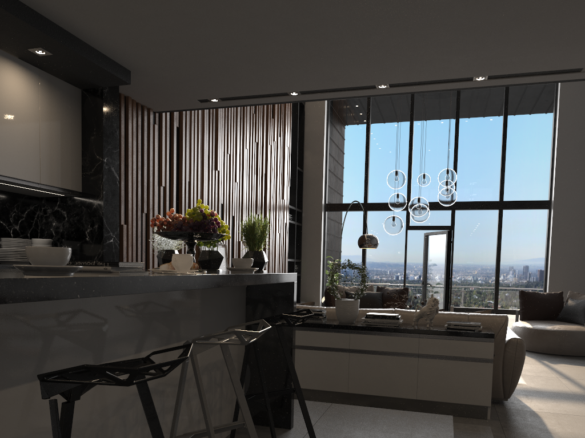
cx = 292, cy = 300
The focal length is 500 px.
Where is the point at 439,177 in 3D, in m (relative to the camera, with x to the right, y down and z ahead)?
(1.81, -1.52, 6.16)

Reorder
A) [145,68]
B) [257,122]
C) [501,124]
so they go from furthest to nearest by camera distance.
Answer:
[501,124], [257,122], [145,68]

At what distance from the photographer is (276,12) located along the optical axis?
2.87m

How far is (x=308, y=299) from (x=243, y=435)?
7748 mm

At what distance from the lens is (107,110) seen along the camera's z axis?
3941mm

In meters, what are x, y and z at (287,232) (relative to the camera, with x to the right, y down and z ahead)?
(-0.09, -1.22, 8.96)

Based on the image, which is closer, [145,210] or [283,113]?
[145,210]

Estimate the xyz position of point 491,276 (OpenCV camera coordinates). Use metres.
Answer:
(3.83, -0.46, 9.65)

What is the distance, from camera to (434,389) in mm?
4096

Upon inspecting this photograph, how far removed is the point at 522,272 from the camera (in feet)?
31.1

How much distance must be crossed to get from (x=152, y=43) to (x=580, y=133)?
8.27 metres

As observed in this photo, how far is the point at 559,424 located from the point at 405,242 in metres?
6.44

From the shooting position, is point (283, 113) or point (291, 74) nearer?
point (291, 74)

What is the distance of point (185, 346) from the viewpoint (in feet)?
4.39

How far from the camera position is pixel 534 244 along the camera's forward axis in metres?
9.41

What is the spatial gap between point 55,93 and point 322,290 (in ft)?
24.2

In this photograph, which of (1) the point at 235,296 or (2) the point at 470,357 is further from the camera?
(2) the point at 470,357

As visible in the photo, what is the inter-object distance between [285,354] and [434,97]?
347 inches

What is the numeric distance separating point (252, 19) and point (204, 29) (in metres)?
0.33

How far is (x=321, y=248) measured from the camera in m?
10.4

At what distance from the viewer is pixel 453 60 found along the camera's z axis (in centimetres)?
347

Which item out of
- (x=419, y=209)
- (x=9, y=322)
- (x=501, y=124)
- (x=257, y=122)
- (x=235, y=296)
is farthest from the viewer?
(x=501, y=124)

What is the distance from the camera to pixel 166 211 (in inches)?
199
